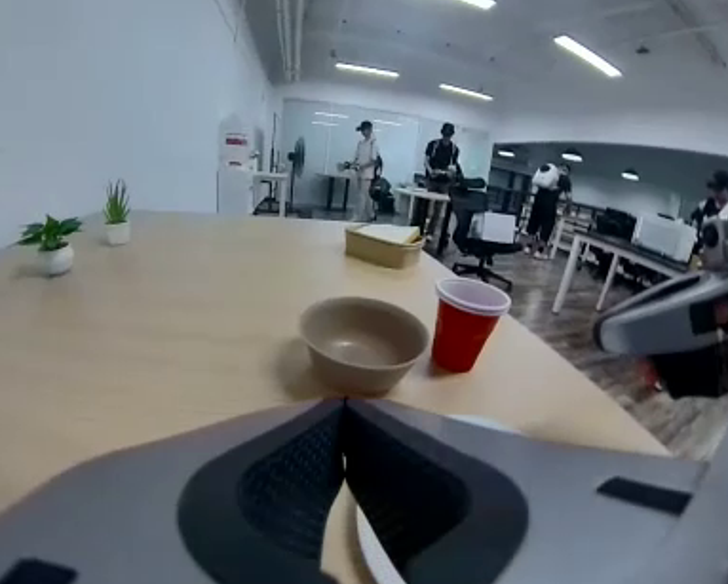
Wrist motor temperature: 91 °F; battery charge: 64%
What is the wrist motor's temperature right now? The wrist motor is at 91 °F.
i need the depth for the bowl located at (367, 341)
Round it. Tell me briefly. Around 1 ft.
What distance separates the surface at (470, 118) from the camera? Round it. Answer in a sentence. I'd say 16 ft.
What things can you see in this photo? I can see a table with a bowl, a cup, a tan container and two small potted plants, plus people, desks and an office chair in the background.
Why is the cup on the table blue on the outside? The cup isn't blue on the outside; it's red.
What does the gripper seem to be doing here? Possibly handling tableware
